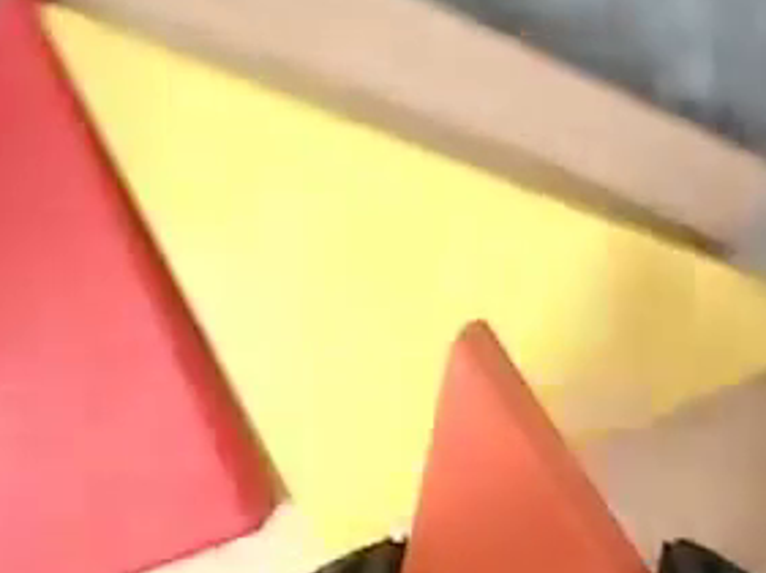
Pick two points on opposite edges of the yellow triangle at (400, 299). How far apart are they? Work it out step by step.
Physical size ≈ 4.6 cm
Endpoints: (315, 523), (453, 161)
Apparent size = √((453 - 315)² + (523 - 161)²) = 387 px
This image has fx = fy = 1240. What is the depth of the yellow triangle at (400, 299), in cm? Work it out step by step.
Depth = focal length × physical size / apparent size = 1240 × 4.6 / 387 = 14.7 cm
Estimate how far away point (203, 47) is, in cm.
13.6
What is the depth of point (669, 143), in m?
0.137
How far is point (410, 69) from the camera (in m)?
0.136
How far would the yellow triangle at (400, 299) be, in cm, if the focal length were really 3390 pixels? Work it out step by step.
Depth = focal length × physical size / apparent size = 3390 × 4.6 / 387 = 40.3 cm
